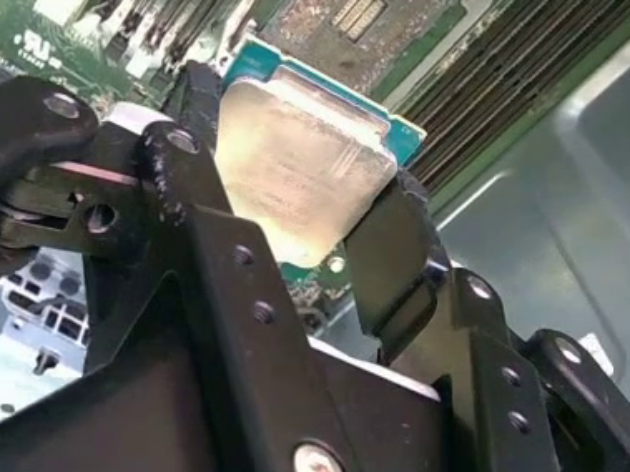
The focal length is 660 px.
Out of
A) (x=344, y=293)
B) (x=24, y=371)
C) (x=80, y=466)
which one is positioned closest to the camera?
(x=80, y=466)

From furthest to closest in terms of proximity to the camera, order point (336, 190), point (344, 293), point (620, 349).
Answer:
1. point (344, 293)
2. point (620, 349)
3. point (336, 190)

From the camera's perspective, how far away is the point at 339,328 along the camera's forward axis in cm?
33.1

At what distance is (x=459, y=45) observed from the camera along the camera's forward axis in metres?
0.260

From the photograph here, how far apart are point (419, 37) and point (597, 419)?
18.1 centimetres

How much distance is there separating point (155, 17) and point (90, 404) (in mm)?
207

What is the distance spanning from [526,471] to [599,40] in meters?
0.222

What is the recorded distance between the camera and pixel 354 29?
251mm

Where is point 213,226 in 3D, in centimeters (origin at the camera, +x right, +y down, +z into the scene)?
(-1.4, -0.1, 8.8)

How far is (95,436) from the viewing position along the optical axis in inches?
2.45

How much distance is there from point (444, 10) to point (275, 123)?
5.45 inches

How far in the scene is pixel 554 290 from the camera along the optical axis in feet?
0.770

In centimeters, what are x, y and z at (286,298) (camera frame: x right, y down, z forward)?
(-0.4, 0.8, 8.4)

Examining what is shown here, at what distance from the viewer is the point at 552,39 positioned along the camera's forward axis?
259 millimetres

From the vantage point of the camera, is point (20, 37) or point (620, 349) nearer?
point (620, 349)

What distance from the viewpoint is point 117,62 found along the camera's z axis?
10.07 inches

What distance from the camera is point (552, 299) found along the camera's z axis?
0.233m

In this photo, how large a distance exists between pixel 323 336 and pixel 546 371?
0.746 ft

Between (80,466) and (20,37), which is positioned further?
(20,37)

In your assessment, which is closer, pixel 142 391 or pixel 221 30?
pixel 142 391

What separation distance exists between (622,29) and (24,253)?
0.791 ft

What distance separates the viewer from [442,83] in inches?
10.50

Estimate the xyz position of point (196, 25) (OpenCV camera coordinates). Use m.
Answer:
(-0.045, -0.081, 0.246)
